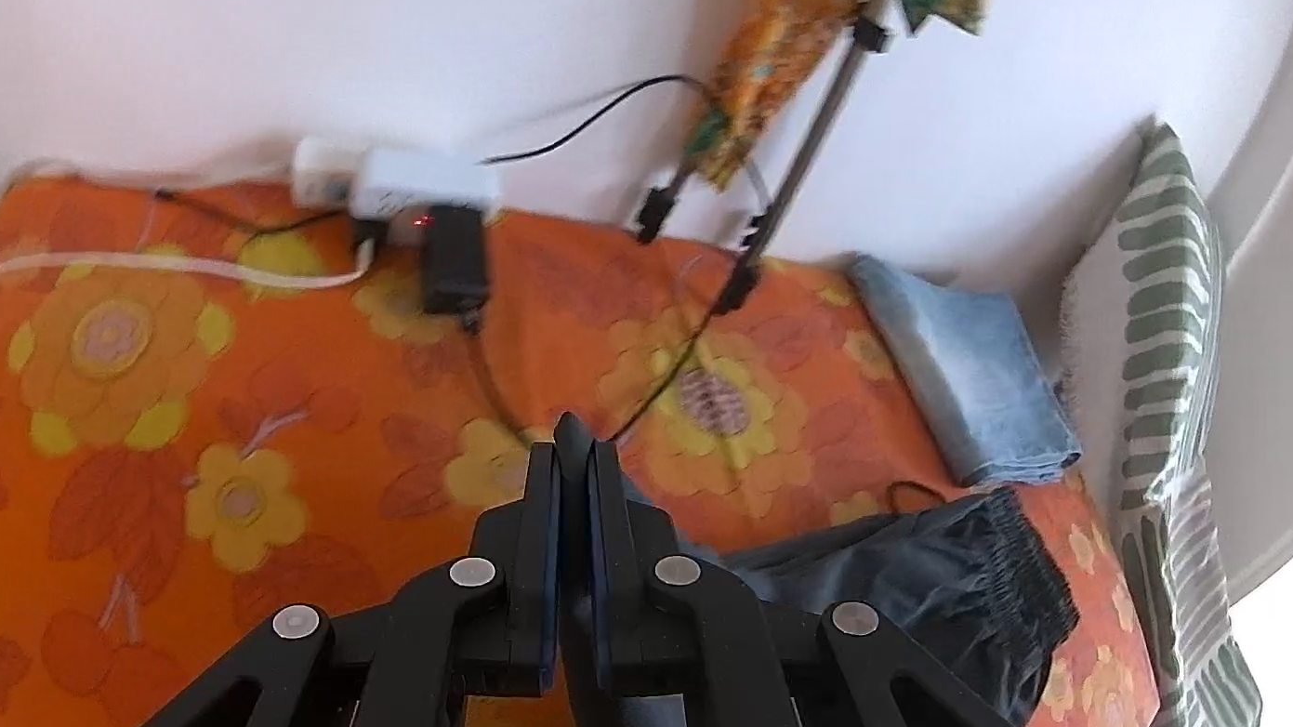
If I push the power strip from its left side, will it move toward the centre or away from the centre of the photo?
toward the centre
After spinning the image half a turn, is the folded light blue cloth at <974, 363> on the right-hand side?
no
